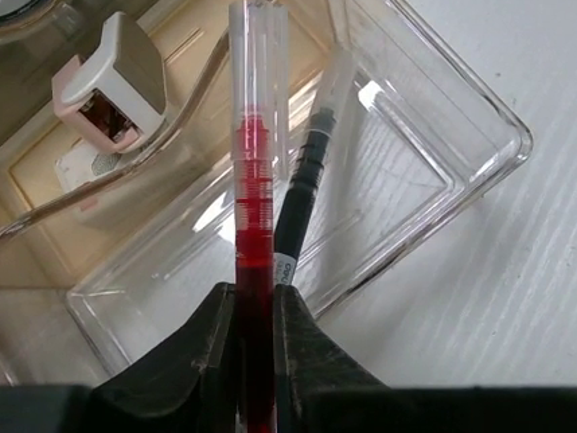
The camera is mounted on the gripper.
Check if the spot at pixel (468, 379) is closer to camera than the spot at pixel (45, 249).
Yes.
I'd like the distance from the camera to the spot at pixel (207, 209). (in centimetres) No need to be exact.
21
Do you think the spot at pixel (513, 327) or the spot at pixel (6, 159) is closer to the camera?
spot at pixel (513, 327)
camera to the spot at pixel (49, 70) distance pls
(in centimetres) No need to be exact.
22
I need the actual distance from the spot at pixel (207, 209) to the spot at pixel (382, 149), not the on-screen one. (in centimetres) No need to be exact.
7
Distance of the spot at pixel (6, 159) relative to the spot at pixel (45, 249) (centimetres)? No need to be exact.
6
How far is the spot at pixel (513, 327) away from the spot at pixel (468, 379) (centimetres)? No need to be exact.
2
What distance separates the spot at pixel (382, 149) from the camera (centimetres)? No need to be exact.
20
